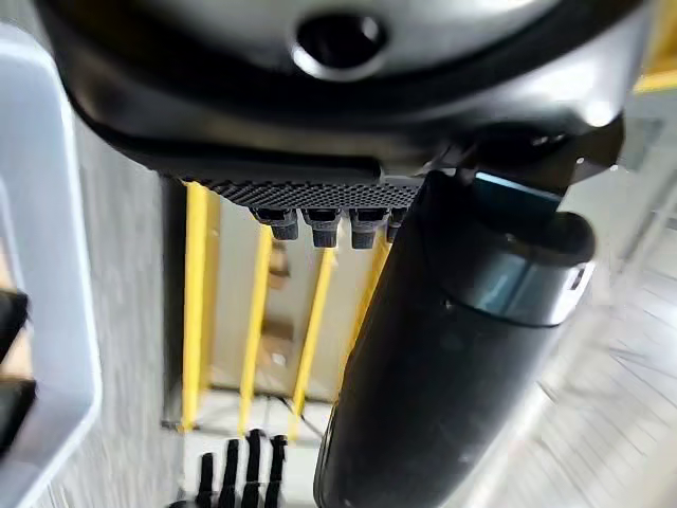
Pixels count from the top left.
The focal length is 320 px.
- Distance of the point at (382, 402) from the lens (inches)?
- 2.9 in
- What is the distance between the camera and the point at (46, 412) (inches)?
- 19.8 in
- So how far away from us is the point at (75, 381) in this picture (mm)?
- 530 mm
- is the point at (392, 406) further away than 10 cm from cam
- no
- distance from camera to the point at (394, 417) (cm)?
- 7.2 cm
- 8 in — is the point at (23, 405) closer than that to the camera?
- no
